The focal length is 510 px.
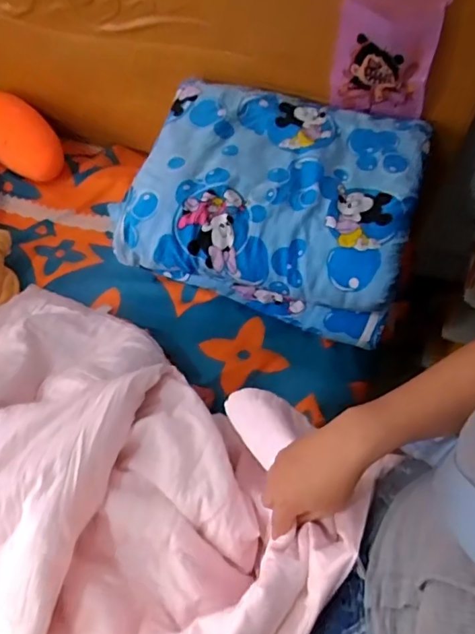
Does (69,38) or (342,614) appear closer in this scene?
(342,614)

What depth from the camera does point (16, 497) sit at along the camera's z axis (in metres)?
0.610

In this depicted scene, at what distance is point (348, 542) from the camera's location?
0.455 m

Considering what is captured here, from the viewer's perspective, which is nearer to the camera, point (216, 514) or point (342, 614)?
point (342, 614)

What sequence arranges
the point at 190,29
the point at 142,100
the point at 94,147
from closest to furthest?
the point at 190,29, the point at 142,100, the point at 94,147

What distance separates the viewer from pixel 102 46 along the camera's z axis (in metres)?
1.155

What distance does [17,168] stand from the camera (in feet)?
4.124

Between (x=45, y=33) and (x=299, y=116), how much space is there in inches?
25.04

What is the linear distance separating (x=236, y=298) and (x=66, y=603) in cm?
63.6

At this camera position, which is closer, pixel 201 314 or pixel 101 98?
pixel 201 314

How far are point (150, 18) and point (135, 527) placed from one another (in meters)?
0.964

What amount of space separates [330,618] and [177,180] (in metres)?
0.706

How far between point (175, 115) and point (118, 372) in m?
0.527

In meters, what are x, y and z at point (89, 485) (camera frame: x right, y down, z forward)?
(-0.181, 0.205, 0.630)

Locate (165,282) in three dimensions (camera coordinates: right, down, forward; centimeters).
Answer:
(-15.4, -7.4, 110.1)

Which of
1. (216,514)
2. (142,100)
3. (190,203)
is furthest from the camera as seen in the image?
(142,100)

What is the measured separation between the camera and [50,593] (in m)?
0.563

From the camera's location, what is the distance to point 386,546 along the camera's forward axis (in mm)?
429

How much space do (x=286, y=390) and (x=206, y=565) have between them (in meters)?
0.408

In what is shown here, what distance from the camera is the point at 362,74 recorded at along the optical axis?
1.032 metres

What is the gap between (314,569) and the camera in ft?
1.493

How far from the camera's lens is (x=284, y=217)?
892 mm

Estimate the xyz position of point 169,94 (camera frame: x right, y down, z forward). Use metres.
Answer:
(-0.168, -0.546, 1.252)
